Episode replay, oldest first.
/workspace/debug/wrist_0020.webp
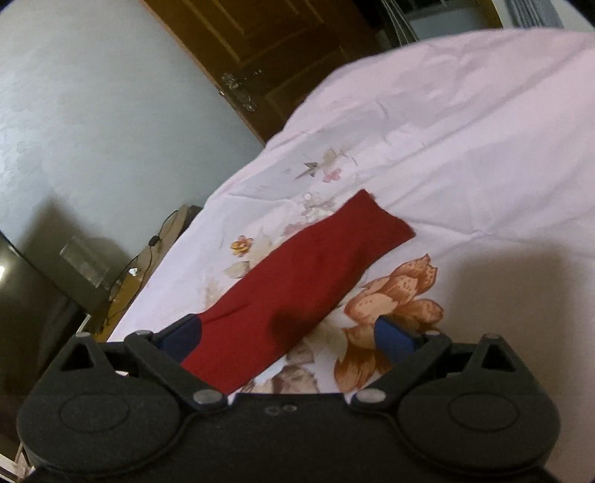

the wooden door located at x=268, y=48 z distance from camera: 37 inches
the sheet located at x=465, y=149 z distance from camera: 7 inches
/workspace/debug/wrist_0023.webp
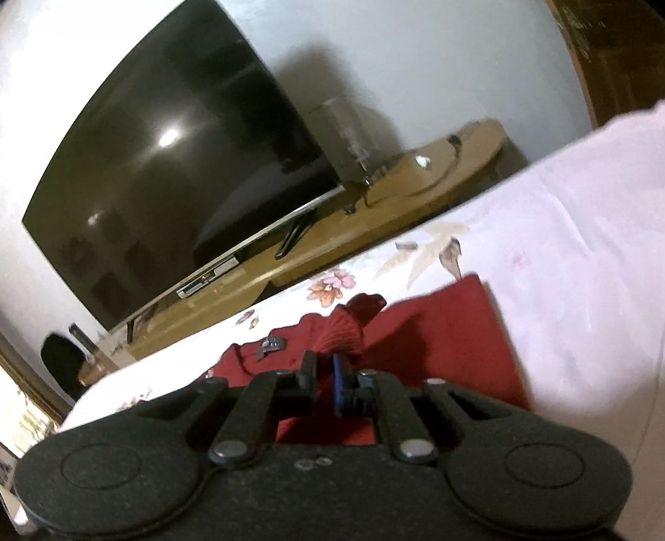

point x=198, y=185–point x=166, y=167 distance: 4 inches
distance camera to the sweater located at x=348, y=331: 6 inches
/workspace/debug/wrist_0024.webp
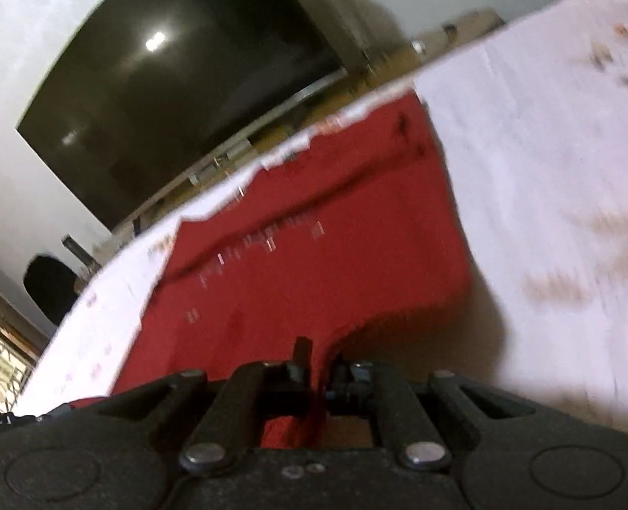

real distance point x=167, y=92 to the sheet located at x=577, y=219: 45 inches
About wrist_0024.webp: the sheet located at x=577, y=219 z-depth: 8 inches
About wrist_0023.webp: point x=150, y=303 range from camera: 40 inches
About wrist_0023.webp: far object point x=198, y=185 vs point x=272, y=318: point x=198, y=185
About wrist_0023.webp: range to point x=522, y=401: 6 inches
